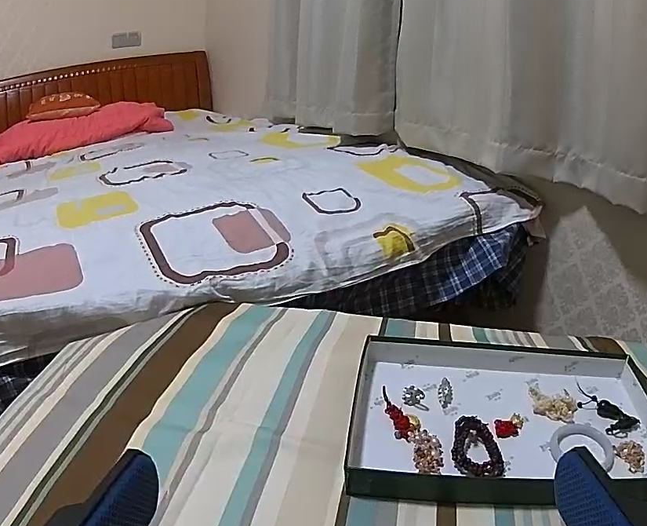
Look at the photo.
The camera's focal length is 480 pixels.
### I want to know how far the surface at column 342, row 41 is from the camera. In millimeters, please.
The depth of the surface at column 342, row 41 is 1458 millimeters.

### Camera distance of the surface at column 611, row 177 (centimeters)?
The range from the camera to the surface at column 611, row 177 is 91.0 centimeters.

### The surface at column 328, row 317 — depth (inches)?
The camera is separated from the surface at column 328, row 317 by 27.4 inches.

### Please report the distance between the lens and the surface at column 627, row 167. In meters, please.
The surface at column 627, row 167 is at a depth of 0.856 meters.

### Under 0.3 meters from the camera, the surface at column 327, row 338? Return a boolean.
false

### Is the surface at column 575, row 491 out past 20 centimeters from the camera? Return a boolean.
false

